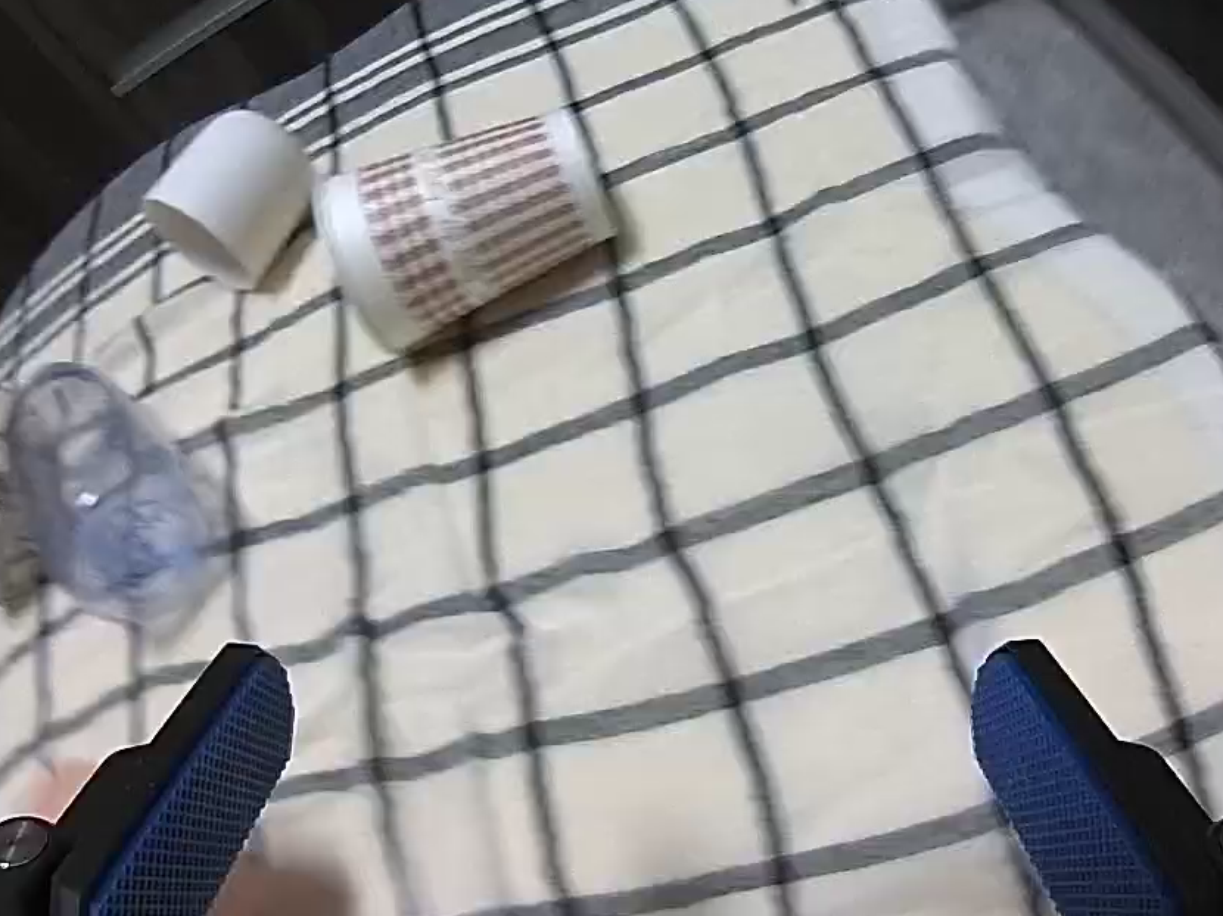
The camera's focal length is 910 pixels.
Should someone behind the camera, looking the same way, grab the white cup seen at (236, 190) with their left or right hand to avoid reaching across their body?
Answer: left
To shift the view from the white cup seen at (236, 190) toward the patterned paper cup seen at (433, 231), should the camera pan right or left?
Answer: right
